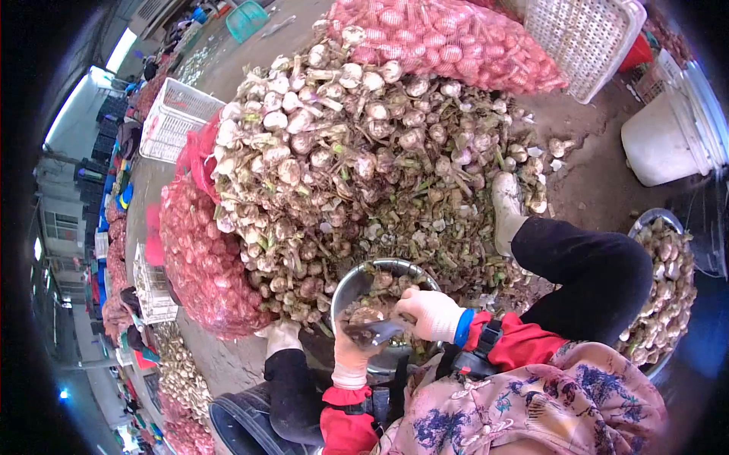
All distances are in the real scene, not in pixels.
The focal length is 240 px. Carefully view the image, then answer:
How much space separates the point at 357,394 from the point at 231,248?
0.643 meters

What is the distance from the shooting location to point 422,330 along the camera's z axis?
1.159 ft

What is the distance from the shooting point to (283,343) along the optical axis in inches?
25.82

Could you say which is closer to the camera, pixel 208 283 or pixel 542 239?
pixel 542 239

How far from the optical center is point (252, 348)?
90.9cm

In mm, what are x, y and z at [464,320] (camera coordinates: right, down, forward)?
(122, 134, 333)

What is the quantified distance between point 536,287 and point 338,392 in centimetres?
63.2

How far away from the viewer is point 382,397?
0.348 metres

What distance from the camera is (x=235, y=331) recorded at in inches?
26.09

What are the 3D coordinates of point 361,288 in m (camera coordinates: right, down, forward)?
(-0.075, 0.165, 0.703)

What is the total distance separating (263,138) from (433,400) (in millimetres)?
568

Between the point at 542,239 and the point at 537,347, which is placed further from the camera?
the point at 542,239

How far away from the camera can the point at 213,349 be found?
0.992m

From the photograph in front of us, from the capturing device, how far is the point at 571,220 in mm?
585

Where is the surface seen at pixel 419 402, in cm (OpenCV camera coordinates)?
(4.7, 24.2, 27.2)

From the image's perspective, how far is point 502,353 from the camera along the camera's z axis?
0.281m

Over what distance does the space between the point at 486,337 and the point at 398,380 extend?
0.290 m

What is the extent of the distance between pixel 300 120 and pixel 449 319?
1.635ft

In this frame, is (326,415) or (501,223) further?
(501,223)

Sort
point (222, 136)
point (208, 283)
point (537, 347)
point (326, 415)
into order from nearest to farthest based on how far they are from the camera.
point (537, 347) → point (326, 415) → point (222, 136) → point (208, 283)

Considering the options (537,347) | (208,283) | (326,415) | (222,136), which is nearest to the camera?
(537,347)

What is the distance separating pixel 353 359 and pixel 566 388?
1.020 feet

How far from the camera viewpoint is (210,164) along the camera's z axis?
1.855ft
